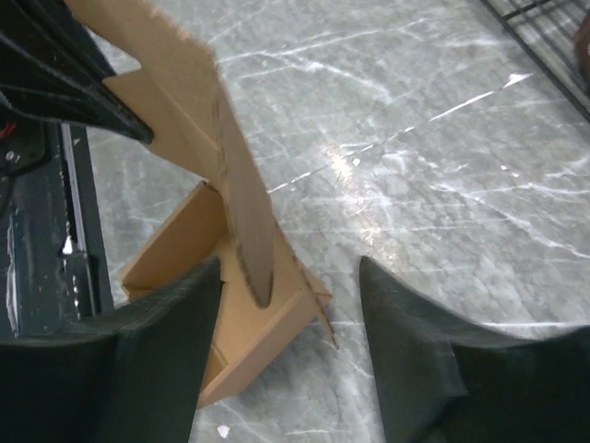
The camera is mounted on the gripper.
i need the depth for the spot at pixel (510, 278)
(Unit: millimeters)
269 mm
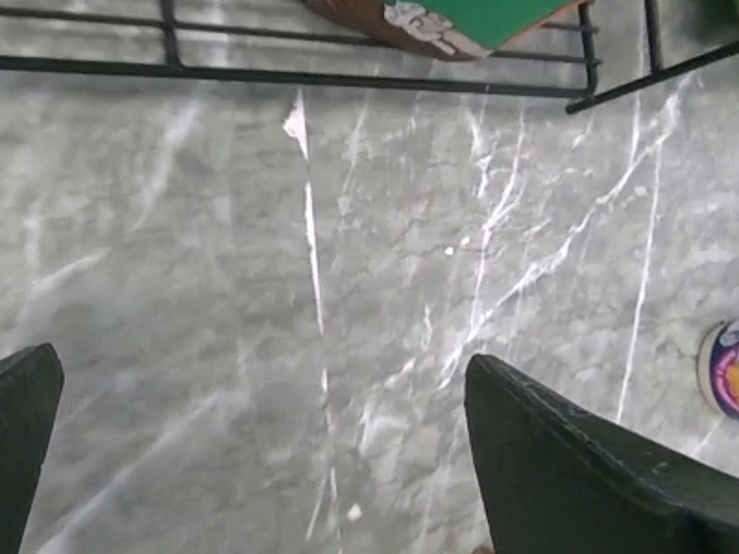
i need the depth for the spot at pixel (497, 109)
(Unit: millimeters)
353 mm
